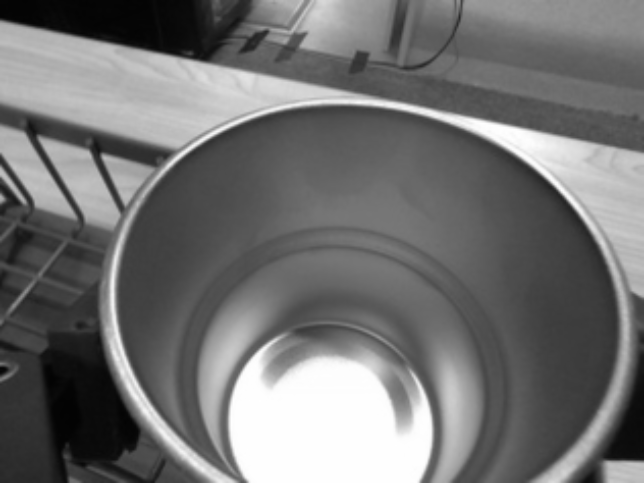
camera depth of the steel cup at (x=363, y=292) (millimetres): 103
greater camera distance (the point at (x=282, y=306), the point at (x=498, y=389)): point at (x=282, y=306)
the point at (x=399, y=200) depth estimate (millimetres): 87
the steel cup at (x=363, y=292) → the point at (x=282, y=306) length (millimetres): 19
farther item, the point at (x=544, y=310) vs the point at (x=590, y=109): point at (x=590, y=109)
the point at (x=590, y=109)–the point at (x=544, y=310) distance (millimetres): 1693
